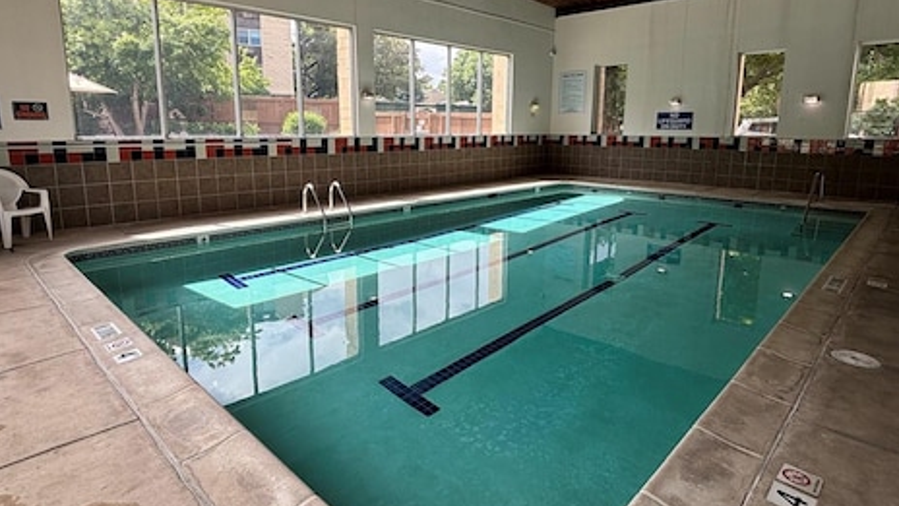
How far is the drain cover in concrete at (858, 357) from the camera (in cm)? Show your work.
Edges: (830, 352), (880, 365)
True size ≈ 24.3 cm
Size in pixels = √((880 - 830)² + (365 - 352)²) = 52 px
Focal length ≈ 490 px
Depth = focal length × true size / size in pixels = 490 × 24.3 / 52 = 229.0 cm
